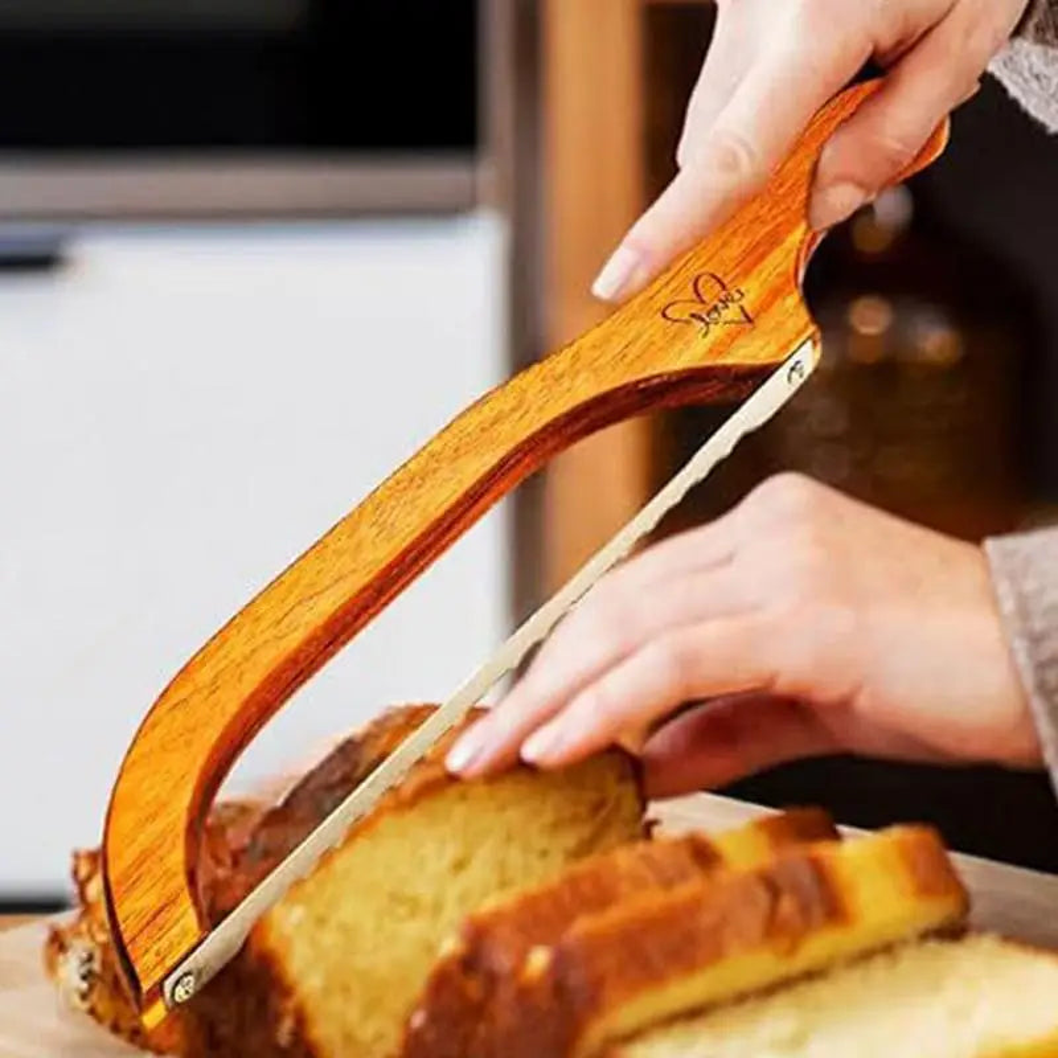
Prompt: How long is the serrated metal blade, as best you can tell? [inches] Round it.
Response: Around 10 inches long.

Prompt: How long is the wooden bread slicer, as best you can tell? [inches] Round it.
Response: Around 13 inches long.

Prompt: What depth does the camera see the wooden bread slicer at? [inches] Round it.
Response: About 45 inches.

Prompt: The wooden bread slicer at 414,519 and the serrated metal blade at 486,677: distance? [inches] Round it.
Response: 2 inches

